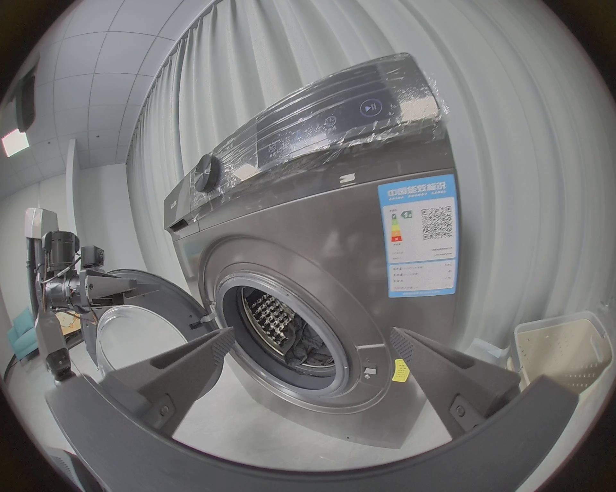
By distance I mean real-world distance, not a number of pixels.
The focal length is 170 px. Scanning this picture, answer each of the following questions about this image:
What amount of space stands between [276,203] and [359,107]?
0.13m

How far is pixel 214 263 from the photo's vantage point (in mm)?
303

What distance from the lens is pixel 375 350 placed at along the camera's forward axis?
189mm

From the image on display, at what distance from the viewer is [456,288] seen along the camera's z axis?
0.12 m

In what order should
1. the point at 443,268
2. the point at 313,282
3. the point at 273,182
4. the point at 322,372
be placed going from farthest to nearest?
the point at 322,372 > the point at 313,282 > the point at 273,182 > the point at 443,268

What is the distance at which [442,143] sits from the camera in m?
0.10

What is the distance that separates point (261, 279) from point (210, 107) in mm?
1128

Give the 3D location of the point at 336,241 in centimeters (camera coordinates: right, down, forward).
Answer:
(2.8, -0.4, 16.5)

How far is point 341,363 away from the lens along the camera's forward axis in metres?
0.22

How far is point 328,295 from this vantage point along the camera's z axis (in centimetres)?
19.9

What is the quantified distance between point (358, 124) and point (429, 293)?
0.17 m

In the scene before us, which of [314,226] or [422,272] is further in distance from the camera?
[314,226]

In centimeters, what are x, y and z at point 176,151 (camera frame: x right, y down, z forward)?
(-96.4, -69.2, 91.9)

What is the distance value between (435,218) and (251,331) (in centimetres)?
48.1

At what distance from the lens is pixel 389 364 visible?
0.18 m

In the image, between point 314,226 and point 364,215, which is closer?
point 364,215

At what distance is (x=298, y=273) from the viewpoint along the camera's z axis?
0.21 m

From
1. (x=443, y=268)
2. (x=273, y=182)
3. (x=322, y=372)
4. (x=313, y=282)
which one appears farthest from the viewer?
(x=322, y=372)

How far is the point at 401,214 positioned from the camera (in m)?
0.13

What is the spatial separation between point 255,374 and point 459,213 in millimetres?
575

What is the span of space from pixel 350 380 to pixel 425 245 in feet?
0.81

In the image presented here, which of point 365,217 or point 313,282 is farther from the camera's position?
point 313,282

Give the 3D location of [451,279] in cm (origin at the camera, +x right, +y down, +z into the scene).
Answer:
(13.2, 3.2, 12.2)
